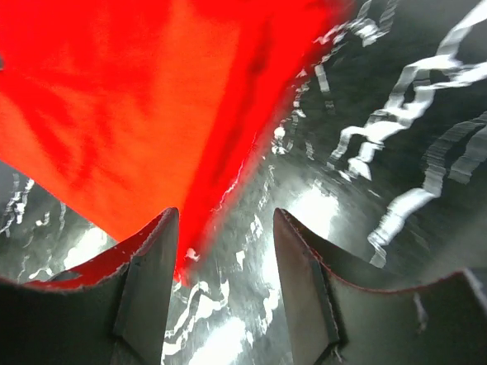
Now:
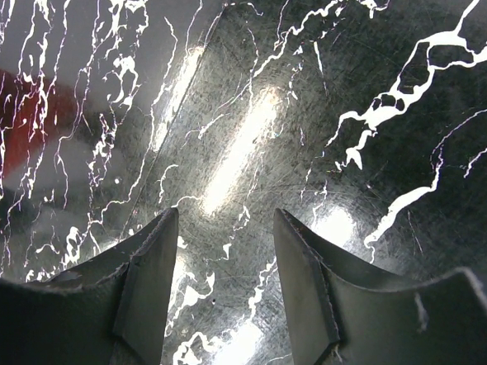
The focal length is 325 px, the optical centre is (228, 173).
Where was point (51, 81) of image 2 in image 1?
hidden
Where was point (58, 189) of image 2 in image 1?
[53, 212]
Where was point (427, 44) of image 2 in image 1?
[422, 66]
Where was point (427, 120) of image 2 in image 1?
[426, 133]
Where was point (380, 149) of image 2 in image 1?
[384, 160]
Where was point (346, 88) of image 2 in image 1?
[349, 106]
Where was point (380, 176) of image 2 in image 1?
[385, 184]
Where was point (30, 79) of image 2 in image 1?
hidden
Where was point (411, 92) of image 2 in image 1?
[410, 109]
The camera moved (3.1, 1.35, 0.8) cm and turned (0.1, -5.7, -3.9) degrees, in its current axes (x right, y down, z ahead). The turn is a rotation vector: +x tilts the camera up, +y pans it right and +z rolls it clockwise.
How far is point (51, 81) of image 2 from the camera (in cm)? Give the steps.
In image 1: hidden, so can't triangulate
Depth ≈ 32.2 cm
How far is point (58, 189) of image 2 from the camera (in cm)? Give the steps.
In image 1: (53, 212)
Lens distortion: small
Corrected for the turn = (53, 212) rotated by (-0.1, 5.7, 3.9) degrees = (91, 200)
Parallax in x = 91 - 58 = 33 px
Pixels from centre = 91 - 228 = -137 px
Depth = (focal length * move right - pixels from centre * move ahead) / parallax = (325 * 3.1 - (-137) * 0.8) / 33 = (1007.5 - (-109.6)) / 33 = 1117.1 / 33 = 33.9 cm
